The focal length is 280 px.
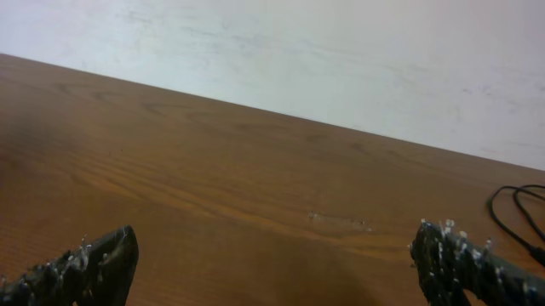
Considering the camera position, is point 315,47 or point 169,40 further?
point 169,40

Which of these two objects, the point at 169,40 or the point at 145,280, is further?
the point at 169,40

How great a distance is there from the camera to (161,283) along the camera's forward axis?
24.7cm

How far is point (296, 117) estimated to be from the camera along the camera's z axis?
0.595m

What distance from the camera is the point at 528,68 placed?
49.6 centimetres

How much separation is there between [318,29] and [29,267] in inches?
21.04

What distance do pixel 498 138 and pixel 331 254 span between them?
50.4 centimetres

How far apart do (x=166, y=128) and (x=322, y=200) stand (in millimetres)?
290

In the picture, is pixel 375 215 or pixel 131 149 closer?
pixel 375 215

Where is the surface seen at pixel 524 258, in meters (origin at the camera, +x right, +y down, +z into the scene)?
(0.314, 0.132, 0.337)

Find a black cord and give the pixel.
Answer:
[494,215]

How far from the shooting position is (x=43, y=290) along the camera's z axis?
0.203ft

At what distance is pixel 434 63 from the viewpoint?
518 millimetres

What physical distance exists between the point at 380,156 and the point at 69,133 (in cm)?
51.9

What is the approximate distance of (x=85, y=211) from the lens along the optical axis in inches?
11.93

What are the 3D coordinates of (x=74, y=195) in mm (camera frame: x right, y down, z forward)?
(-227, 51, 318)

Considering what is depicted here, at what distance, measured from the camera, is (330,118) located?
2.001 feet

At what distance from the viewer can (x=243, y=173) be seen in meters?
0.401
